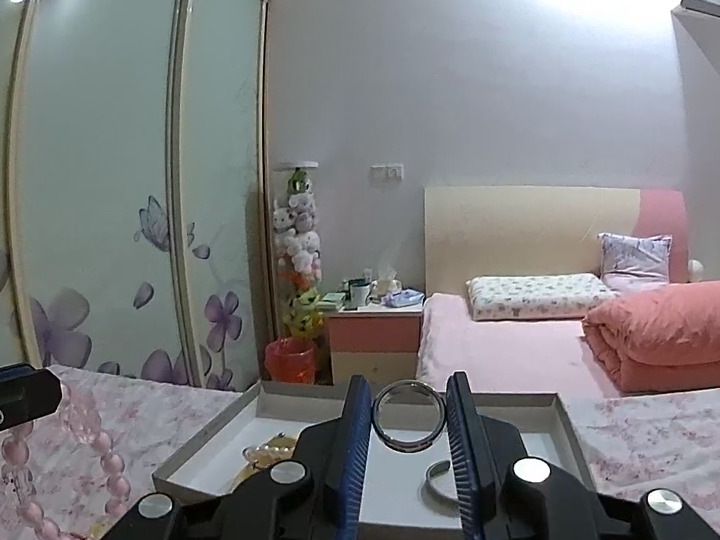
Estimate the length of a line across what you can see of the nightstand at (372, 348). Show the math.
Actual size ≈ 41.0 cm
Edge pixels: (372, 386), (374, 303)
Size in pixels = √((374 − 372)² + (386 − 303)²) = 83 px
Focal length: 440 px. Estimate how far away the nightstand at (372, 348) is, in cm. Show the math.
Depth = focal length × actual size ÷ size in pixels = 440 × 41.0 ÷ 83 = 217.3 cm
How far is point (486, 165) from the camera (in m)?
2.27
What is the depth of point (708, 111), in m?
2.10
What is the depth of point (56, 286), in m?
0.92
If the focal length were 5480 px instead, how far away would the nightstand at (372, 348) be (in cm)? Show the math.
Depth = focal length × actual size ÷ size in pixels = 5480 × 41.0 ÷ 83 = 2707.0 cm
